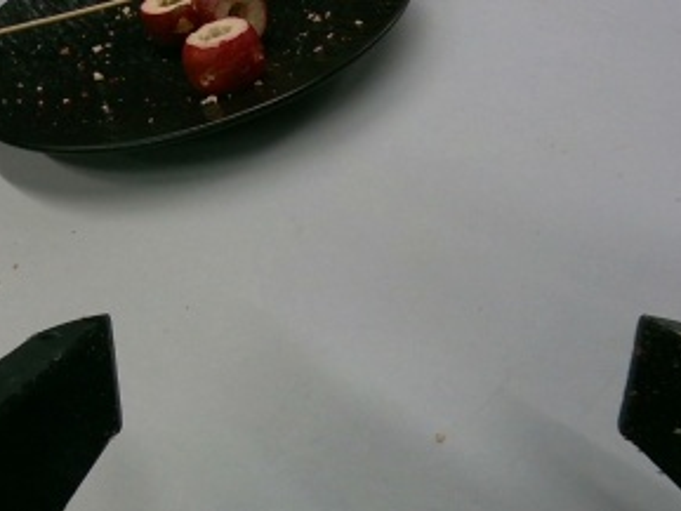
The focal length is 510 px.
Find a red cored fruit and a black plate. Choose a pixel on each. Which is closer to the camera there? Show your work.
Red cored fruit: at (225, 48), depth ~ 18.5 cm
Black plate: at (71, 88), depth ~ 22.2 cm
Depths: 18.5 < 22.2
Answer: red cored fruit
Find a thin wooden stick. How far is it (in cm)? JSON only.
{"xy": [8, 29], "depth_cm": 24.8}
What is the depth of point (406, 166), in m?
0.178
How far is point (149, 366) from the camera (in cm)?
14.5
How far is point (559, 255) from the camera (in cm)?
14.5
